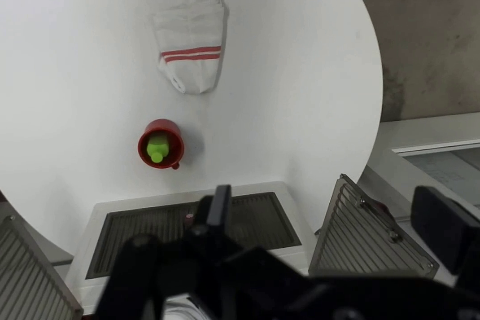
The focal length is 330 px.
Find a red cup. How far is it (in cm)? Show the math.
Location: (162, 126)
Opposite edges: (160, 168), (161, 119)
Span in pixels = √((161 - 160)² + (168 - 119)²) = 49 px
Physical span ≈ 11.3 cm
Distance from the camera = focal length · physical span / span in pixels = 330 · 11.3 / 49 = 76.1 cm
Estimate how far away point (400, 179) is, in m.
0.97
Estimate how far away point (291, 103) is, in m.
0.81
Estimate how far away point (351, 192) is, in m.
0.50
